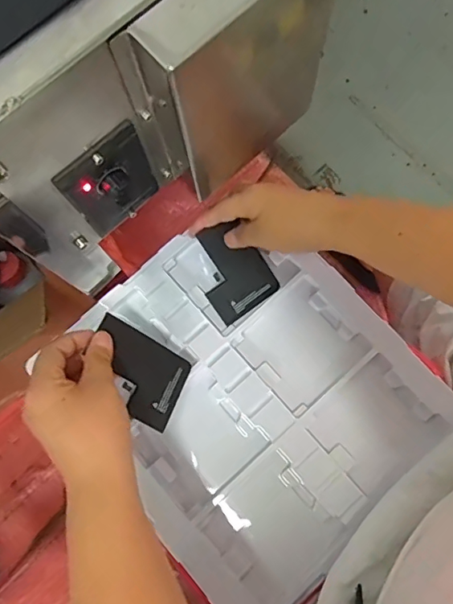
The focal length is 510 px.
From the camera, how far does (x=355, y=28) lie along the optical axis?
1.085 metres

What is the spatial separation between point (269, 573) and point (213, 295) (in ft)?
0.816

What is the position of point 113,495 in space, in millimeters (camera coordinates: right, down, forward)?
(-70, 120, 320)

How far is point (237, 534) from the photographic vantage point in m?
0.451

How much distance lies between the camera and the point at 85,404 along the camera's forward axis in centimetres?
35.7

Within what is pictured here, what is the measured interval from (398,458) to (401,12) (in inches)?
41.31

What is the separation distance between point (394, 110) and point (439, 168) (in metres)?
0.162

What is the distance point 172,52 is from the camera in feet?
0.793

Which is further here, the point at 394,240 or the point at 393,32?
the point at 393,32

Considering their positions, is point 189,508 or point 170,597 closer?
point 170,597

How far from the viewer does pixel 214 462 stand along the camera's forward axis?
1.534ft

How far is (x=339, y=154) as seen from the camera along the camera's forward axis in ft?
3.437

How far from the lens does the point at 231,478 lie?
46.5cm

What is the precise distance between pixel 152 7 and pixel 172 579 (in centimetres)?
31.3

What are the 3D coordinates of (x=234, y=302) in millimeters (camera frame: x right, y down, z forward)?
(8, 1, 483)

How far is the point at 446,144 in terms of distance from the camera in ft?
3.424

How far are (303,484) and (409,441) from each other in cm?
10.4

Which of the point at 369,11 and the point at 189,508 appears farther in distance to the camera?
the point at 369,11

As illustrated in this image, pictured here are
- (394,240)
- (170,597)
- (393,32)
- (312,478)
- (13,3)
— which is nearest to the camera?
(170,597)

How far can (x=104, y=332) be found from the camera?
413 millimetres

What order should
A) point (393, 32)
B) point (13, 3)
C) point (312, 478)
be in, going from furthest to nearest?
point (393, 32) > point (13, 3) > point (312, 478)

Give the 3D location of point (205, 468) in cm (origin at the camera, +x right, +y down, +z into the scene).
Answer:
(-1.9, 15.2, 46.6)

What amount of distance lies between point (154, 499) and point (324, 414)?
16.9 centimetres
